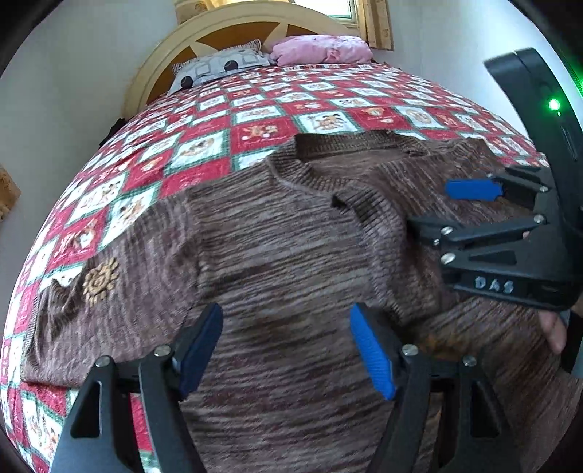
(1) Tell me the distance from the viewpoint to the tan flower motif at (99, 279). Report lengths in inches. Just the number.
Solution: 6.3
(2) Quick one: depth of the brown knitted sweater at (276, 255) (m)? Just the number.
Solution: 0.151
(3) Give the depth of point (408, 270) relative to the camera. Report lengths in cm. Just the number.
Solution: 11.9
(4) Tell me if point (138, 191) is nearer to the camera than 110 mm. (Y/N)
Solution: N
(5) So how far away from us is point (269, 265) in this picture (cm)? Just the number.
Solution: 14.6
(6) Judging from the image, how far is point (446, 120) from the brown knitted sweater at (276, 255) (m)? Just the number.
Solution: 0.446
